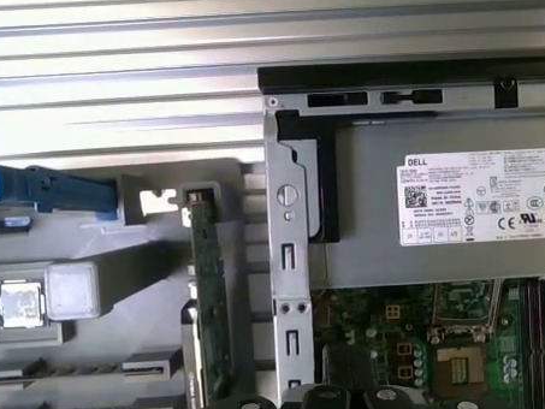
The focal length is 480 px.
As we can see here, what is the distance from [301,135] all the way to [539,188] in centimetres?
11.5

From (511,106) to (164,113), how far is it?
0.876 feet

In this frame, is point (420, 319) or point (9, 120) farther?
point (9, 120)

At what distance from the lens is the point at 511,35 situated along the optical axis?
0.36 metres

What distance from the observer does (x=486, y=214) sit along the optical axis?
0.22 meters

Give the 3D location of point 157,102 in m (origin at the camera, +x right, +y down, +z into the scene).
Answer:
(-0.091, -0.081, 0.389)

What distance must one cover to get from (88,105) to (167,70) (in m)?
0.07

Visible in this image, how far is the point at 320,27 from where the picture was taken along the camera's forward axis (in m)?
0.38

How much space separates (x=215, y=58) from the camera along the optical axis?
0.39 m

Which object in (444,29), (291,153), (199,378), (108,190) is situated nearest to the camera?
(291,153)

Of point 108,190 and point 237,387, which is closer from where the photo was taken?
point 108,190

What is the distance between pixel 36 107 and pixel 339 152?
0.939ft

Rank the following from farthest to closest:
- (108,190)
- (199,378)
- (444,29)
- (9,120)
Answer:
(9,120) → (444,29) → (108,190) → (199,378)

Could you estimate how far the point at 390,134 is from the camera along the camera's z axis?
0.721 feet

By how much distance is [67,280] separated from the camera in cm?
24.4

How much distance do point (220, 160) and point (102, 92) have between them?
0.11m

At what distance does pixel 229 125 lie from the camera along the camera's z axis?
38.4cm

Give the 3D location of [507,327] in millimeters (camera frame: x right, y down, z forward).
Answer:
(182, 96, 352)

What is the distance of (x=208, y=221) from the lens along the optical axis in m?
0.33

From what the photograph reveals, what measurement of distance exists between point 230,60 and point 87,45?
0.12 meters

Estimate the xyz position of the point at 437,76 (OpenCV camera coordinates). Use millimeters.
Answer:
(74, -57, 208)

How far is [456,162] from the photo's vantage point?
217 millimetres

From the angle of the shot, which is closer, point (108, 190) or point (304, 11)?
point (108, 190)
